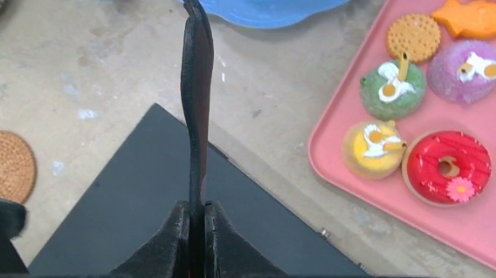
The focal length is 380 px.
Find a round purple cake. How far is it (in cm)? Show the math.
Pixel: (463, 74)
Opposite edges: (464, 41), (464, 103)
Size in the image = 103 - 41 = 62 px
True size ~ 5.3 cm
Depth = focal length * true size / size in the image = 380 * 5.3 / 62 = 32.5 cm
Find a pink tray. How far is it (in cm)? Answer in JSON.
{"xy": [486, 227], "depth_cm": 33.7}
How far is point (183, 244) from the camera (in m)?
0.098
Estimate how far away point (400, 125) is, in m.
0.358
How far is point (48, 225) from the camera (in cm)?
43.2
